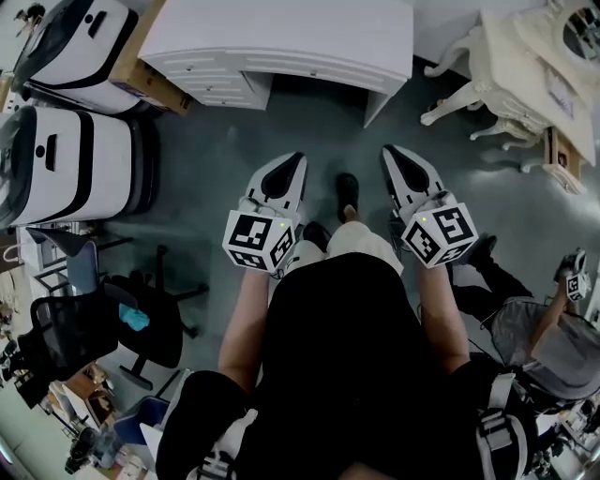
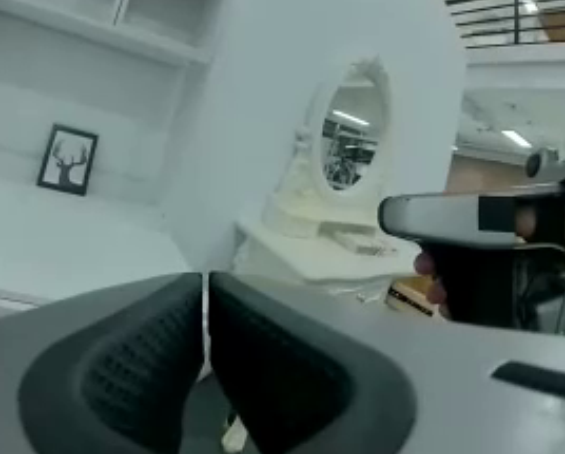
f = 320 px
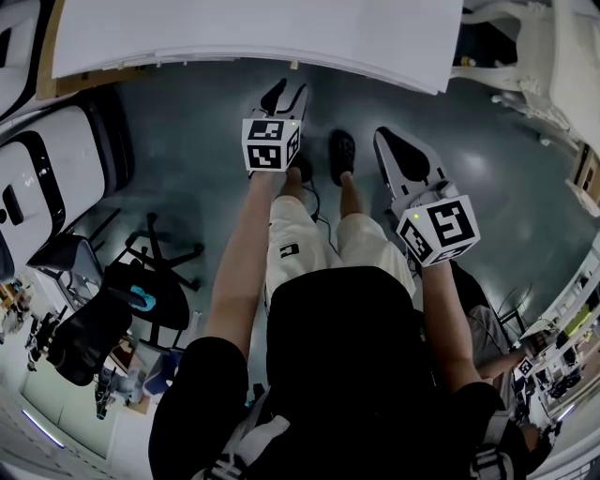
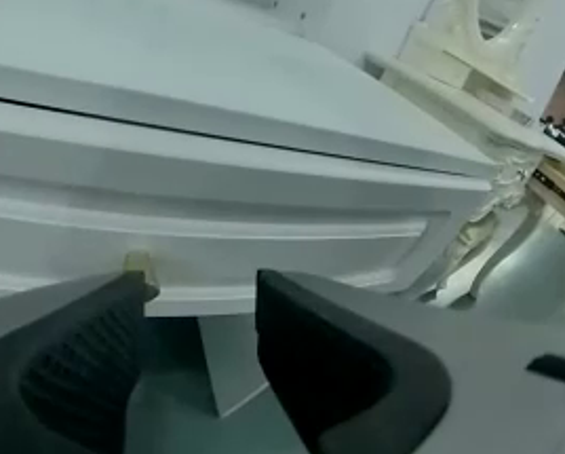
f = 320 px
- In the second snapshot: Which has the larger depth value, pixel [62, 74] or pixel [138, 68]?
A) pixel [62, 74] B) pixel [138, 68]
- B) pixel [138, 68]
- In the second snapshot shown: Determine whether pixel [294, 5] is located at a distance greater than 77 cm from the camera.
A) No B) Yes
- B) Yes
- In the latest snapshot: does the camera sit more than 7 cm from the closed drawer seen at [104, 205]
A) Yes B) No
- A) Yes
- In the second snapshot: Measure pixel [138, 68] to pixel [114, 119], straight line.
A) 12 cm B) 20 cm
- B) 20 cm
